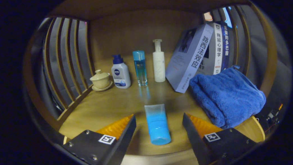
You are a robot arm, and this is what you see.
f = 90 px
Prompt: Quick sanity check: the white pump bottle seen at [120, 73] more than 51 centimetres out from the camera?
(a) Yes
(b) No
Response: b

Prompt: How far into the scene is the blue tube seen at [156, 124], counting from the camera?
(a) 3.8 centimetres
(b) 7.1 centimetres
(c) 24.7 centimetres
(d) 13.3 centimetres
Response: d

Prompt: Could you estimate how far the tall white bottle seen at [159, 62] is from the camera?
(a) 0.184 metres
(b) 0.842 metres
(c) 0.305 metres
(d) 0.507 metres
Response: c

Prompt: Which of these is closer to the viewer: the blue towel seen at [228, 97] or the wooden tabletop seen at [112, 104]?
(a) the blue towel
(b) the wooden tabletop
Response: a

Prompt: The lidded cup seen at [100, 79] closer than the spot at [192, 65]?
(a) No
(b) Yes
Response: a

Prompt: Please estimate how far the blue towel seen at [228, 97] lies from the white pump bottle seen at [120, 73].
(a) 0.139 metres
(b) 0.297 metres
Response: b

